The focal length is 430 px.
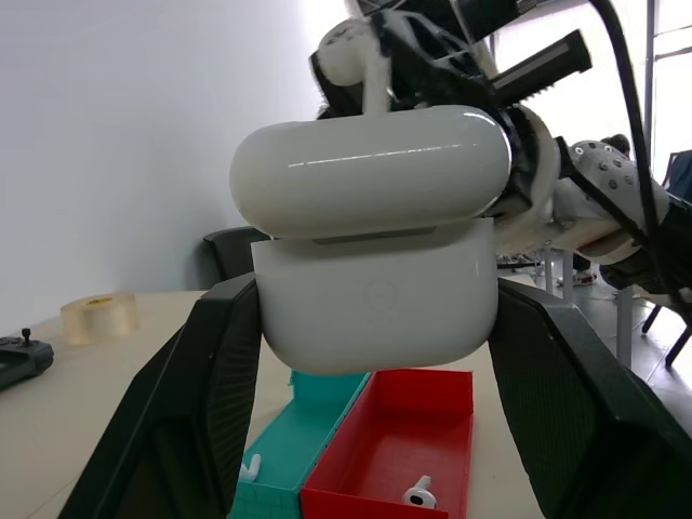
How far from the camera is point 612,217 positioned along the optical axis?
0.243 meters

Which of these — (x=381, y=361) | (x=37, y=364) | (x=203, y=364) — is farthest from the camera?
(x=37, y=364)

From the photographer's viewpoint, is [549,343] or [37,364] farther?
[37,364]

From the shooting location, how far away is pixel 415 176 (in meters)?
0.073

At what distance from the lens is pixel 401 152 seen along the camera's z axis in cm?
7.2

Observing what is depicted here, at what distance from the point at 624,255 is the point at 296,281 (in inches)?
10.21

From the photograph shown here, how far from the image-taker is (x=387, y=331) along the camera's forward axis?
87mm

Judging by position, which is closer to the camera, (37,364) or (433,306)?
(433,306)

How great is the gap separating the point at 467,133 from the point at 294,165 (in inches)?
1.22

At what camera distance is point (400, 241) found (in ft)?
0.278

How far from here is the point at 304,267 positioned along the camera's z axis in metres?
0.086

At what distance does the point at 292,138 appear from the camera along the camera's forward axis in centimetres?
7.6

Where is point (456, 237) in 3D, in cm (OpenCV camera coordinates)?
(2.2, -0.5, 8.3)

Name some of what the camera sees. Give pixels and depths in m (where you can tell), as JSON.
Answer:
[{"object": "red tray", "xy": [394, 431], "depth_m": 0.348}, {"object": "teal tray", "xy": [308, 427]}, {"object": "case", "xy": [377, 309], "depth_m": 0.087}]

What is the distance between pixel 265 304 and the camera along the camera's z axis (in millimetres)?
89

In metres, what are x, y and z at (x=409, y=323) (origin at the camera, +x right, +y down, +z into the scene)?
(0.013, 0.013, 0.087)

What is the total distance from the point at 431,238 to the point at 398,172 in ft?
0.058

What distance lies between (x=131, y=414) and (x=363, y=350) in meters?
0.044
